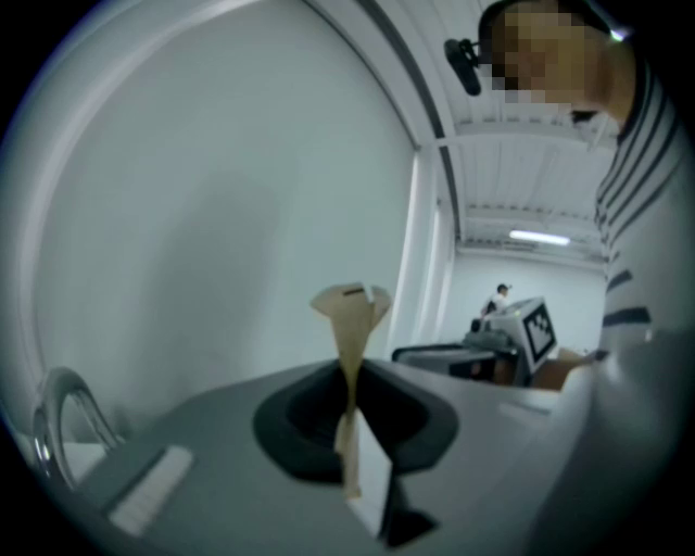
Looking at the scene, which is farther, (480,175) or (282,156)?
(480,175)

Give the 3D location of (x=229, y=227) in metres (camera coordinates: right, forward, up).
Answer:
(-0.267, 0.308, 0.114)

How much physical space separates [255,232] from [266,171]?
0.166 m

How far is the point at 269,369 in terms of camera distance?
419mm

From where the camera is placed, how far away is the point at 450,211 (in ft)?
6.769

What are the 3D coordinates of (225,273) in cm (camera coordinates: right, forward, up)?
(-27.7, 31.3, 1.2)

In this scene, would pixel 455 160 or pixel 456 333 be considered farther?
pixel 456 333

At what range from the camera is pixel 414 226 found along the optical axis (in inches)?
47.00

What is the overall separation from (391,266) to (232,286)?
0.895 metres

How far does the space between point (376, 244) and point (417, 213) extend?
2.056ft

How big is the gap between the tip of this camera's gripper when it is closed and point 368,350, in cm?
94.7

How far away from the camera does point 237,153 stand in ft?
0.926

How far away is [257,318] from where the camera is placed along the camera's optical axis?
38.7cm

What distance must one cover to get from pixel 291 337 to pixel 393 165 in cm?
113.0

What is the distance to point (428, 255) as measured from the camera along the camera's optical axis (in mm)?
1143

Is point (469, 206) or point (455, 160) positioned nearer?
point (455, 160)

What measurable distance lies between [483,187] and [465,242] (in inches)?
72.17

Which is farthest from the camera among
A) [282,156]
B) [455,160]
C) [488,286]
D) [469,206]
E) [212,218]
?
[488,286]

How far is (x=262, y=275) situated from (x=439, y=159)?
1958 millimetres

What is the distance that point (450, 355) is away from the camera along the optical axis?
0.453ft

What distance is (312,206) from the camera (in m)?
0.487

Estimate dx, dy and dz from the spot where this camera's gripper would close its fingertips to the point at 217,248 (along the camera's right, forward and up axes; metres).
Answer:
(-0.292, 0.184, 0.119)

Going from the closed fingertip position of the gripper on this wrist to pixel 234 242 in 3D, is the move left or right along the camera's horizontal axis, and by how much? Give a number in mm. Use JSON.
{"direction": "left", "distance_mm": 270}

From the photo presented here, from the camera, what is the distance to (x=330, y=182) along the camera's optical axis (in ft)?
1.746

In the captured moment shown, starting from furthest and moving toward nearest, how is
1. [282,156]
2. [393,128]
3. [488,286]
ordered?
1. [488,286]
2. [393,128]
3. [282,156]

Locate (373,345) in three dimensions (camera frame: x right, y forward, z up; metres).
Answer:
(0.148, 0.998, -0.431)

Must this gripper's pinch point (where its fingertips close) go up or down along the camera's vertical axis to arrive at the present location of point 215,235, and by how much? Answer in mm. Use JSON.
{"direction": "up", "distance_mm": 146}
